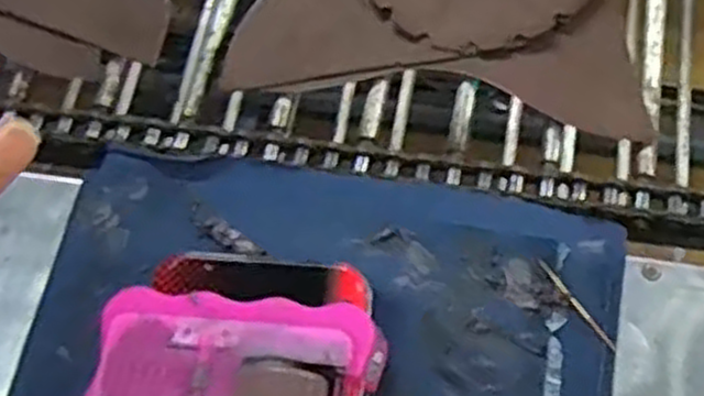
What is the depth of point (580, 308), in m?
0.47
